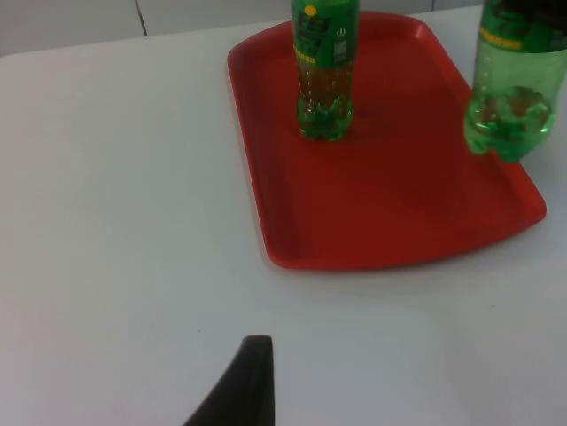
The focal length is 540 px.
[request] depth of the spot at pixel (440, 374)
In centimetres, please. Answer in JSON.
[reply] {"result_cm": 41.0}
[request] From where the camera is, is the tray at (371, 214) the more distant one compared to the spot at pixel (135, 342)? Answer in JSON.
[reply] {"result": true}
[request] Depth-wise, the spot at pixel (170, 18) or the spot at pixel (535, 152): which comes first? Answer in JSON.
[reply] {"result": "spot at pixel (535, 152)"}
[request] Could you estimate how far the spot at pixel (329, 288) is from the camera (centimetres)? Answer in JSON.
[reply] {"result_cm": 46.1}
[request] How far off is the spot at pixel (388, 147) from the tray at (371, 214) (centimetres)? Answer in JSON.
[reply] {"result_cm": 9.3}
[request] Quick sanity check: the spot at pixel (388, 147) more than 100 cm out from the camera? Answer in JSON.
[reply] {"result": false}
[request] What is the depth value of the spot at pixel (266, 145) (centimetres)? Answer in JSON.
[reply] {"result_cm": 57.5}
